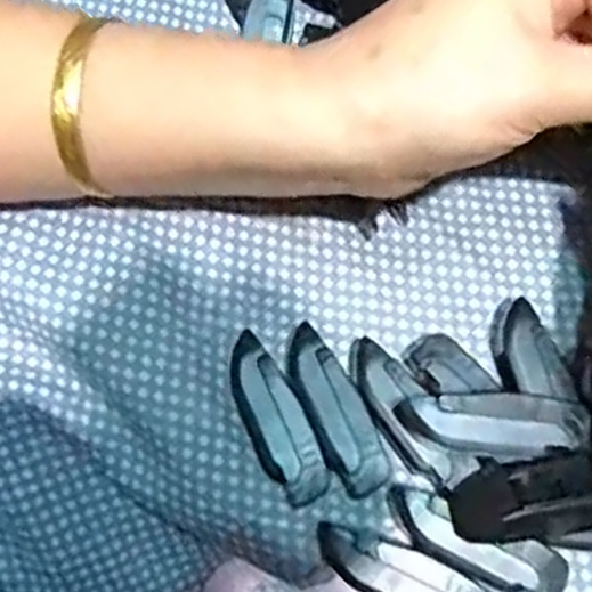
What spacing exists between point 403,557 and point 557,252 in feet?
0.39

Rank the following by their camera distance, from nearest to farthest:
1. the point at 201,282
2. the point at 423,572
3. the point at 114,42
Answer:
the point at 114,42 → the point at 423,572 → the point at 201,282

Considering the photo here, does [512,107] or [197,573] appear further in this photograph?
[197,573]

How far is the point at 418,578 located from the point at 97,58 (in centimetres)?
17.8

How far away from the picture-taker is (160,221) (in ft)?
1.05

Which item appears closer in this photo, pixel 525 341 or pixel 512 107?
pixel 512 107

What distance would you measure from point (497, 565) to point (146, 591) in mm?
152

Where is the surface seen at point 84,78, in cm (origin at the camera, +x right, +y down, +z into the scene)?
(-6.0, -6.2, 25.3)

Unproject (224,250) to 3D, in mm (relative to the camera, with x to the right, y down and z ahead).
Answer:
(-25, -16, 320)

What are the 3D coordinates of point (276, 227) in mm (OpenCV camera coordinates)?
(-7, -24, 324)

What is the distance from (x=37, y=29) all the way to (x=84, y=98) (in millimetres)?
41

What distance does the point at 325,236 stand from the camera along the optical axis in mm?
324

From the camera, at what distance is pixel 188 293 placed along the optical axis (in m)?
0.31

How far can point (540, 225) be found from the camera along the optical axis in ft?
1.08

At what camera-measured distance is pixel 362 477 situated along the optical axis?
0.29 m

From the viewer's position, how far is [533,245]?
1.073ft

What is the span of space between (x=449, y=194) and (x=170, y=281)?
0.10 m

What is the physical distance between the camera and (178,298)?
31.2 centimetres

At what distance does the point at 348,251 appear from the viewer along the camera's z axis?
32.2 cm

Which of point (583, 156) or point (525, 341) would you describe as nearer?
point (525, 341)

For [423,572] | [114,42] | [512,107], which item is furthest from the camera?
[423,572]

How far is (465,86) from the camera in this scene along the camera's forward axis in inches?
8.62

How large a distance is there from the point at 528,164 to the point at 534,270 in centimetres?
4.0
